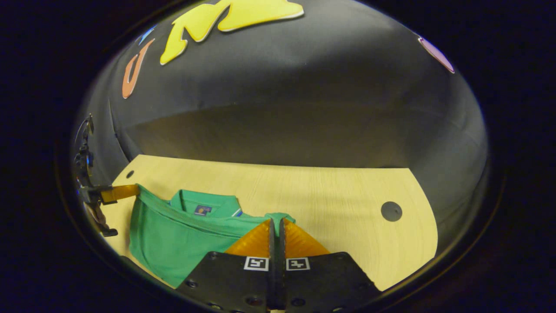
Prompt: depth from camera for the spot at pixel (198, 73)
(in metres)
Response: 0.160

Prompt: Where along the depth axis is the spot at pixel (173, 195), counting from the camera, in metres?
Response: 0.247

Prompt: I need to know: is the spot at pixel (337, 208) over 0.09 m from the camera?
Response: yes

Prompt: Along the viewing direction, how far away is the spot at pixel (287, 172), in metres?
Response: 0.300

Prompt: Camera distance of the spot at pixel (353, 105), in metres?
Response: 0.172

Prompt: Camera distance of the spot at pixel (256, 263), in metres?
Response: 0.058

